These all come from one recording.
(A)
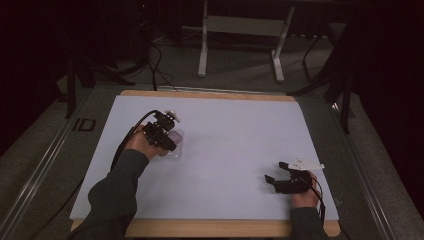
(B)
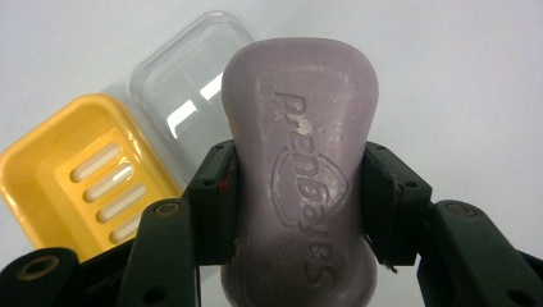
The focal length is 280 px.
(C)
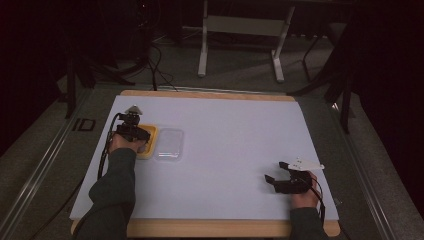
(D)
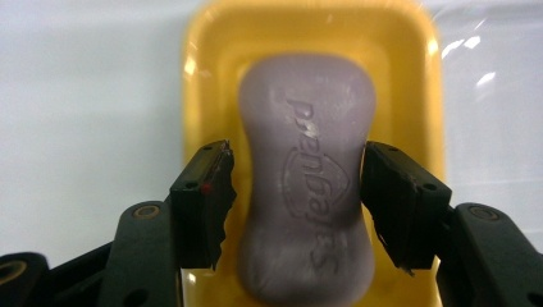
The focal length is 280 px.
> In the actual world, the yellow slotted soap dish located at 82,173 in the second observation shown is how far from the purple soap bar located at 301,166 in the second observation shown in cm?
18.5 cm.
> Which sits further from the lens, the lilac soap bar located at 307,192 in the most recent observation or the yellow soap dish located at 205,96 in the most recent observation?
The yellow soap dish.
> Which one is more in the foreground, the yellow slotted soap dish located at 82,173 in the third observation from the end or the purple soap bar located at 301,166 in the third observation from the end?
The purple soap bar.
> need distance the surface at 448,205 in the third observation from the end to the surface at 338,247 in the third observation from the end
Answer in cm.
3.0 cm.
